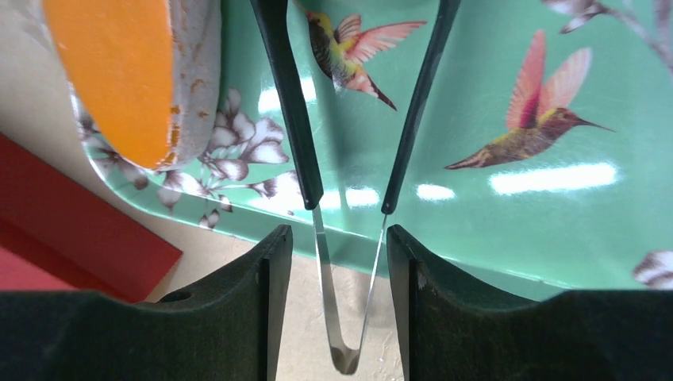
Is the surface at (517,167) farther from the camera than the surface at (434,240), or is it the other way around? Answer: surface at (434,240)
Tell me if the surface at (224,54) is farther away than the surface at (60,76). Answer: No.
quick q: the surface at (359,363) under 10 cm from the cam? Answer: No.
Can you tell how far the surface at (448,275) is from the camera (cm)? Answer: 9.0
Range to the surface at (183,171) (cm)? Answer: 21.2
